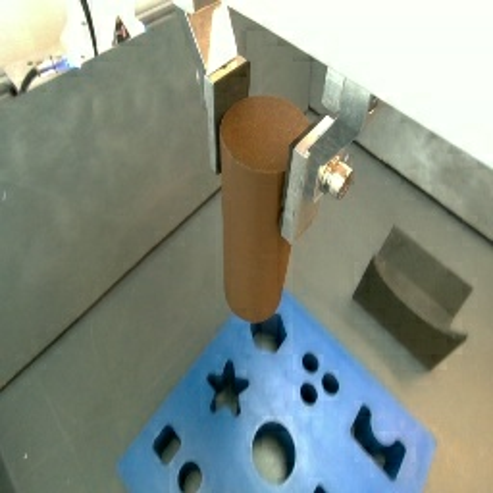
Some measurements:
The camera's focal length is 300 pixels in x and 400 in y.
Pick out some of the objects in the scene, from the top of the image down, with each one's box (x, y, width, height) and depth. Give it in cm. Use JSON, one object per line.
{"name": "dark gray curved block", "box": [354, 227, 118, 141], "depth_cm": 44.7}
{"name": "blue shape sorting board", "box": [119, 293, 316, 200], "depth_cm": 33.2}

